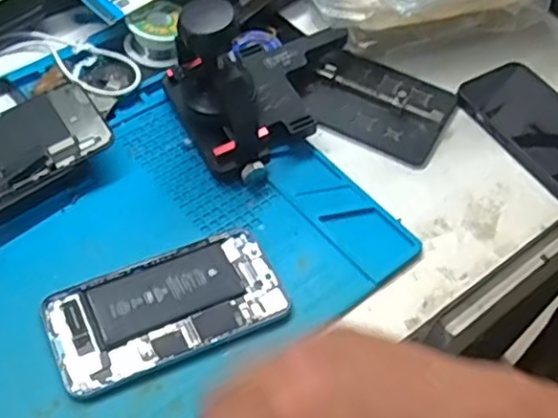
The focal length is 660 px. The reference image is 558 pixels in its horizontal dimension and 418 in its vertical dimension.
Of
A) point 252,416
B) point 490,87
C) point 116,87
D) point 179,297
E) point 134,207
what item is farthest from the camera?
point 490,87

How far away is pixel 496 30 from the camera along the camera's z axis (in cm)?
58.4

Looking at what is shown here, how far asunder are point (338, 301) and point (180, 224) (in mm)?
122

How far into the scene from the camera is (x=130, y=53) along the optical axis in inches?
21.98

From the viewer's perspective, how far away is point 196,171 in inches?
19.39

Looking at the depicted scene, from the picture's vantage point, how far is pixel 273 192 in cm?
48.6

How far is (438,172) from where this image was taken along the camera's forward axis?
1.717 feet

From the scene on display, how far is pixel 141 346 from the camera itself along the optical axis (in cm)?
39.8

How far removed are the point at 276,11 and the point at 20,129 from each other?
277mm

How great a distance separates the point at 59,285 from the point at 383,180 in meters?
0.250

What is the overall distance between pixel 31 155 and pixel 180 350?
171 mm

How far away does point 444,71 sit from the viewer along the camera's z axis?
57.1 cm

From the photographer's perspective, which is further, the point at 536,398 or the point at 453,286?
the point at 453,286

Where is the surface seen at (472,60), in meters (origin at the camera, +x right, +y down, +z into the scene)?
(0.164, -0.126, 0.579)

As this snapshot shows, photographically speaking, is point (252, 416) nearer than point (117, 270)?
Yes

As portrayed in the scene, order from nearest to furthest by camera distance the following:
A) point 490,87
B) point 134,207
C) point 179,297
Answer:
point 179,297 → point 134,207 → point 490,87

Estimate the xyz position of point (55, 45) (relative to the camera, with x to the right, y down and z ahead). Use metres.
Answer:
(-0.193, -0.142, 0.563)

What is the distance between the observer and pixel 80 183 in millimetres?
472

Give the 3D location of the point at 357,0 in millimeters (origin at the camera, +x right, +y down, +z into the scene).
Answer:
(61, -164, 528)

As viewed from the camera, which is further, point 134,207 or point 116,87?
point 116,87

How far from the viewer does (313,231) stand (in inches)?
18.54

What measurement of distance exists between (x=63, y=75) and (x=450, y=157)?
1.036ft
